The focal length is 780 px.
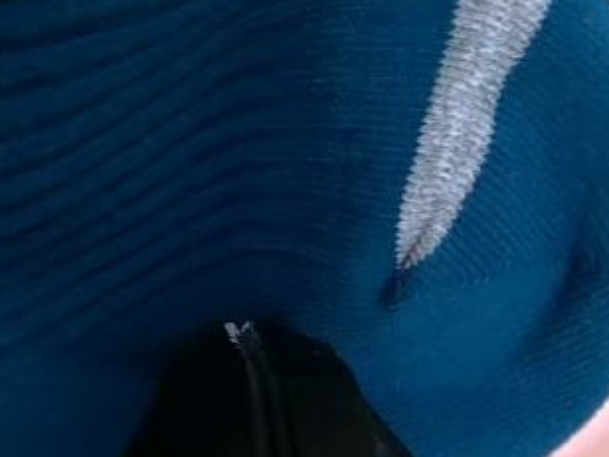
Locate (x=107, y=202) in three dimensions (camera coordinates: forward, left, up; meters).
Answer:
(0.081, 0.021, 0.003)

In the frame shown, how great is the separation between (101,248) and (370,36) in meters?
0.038

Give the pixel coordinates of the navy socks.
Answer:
(198, 210)

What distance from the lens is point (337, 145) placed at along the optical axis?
0.091 metres

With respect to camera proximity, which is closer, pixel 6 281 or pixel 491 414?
pixel 6 281

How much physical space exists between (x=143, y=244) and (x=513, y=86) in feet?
0.157

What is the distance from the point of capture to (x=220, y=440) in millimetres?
67

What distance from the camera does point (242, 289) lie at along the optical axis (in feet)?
0.300

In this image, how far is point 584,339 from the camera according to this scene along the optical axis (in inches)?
4.29

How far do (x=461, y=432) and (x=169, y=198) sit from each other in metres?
0.052

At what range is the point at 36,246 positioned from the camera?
7.9 centimetres

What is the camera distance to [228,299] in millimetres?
91

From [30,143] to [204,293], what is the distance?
0.089 ft

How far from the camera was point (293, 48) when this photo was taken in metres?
0.087

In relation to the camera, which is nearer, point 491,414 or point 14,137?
point 14,137

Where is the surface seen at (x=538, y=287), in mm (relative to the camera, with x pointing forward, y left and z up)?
(106, -30, -8)

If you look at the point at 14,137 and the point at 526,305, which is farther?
the point at 526,305

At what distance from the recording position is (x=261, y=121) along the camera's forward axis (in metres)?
0.088
